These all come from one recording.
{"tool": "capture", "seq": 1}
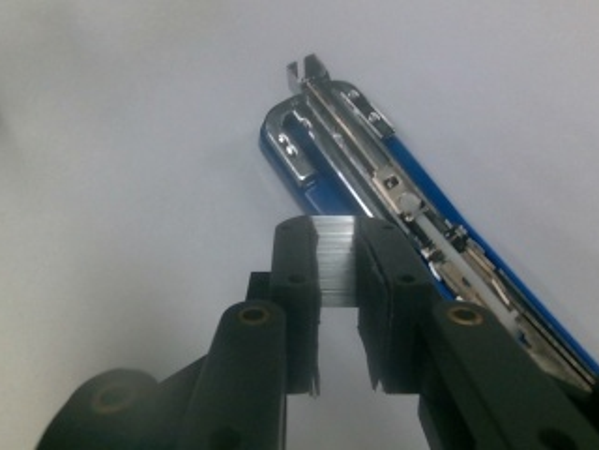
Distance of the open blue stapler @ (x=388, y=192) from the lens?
0.159 metres
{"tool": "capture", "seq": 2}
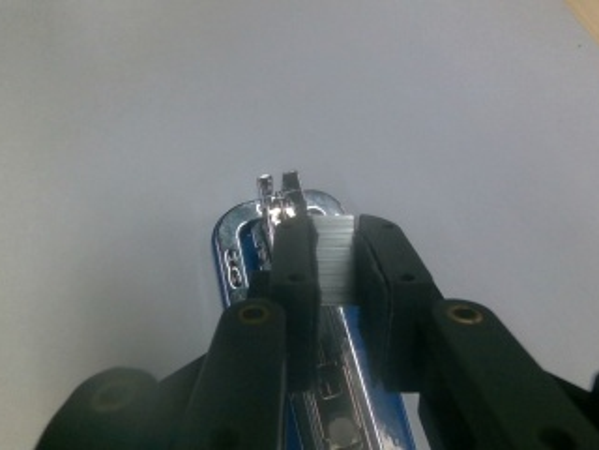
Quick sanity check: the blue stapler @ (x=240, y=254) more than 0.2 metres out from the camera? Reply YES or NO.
NO
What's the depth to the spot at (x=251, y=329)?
0.067 metres
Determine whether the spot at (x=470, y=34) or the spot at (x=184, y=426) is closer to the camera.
the spot at (x=184, y=426)
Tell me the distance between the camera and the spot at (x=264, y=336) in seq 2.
0.065 metres
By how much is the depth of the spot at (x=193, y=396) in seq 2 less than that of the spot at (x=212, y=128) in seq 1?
0.168 metres
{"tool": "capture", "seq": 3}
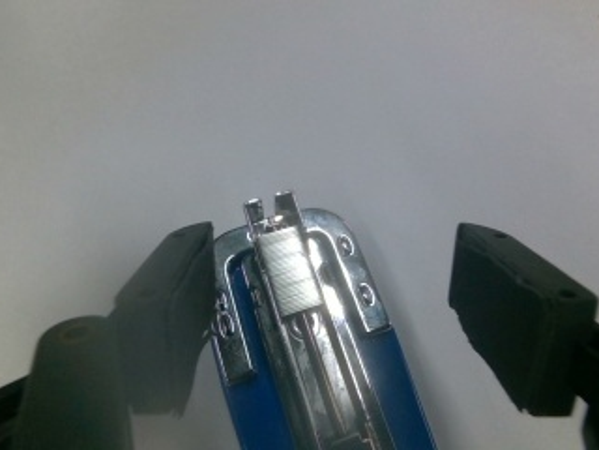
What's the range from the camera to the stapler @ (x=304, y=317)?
0.109 metres
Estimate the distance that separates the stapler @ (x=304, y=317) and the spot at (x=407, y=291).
0.052 metres
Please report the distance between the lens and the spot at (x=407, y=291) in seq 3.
0.146 metres
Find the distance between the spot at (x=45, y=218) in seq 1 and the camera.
0.205 metres
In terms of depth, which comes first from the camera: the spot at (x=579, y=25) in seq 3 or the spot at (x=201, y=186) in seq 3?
the spot at (x=201, y=186) in seq 3
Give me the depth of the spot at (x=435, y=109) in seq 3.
0.178 metres
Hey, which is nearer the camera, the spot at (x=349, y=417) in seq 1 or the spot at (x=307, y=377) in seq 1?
the spot at (x=307, y=377) in seq 1
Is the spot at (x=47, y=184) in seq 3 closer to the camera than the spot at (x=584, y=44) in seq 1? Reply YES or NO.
YES
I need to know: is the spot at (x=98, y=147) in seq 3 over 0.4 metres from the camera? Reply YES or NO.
NO
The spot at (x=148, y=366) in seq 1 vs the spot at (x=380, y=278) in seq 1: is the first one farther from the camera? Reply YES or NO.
YES
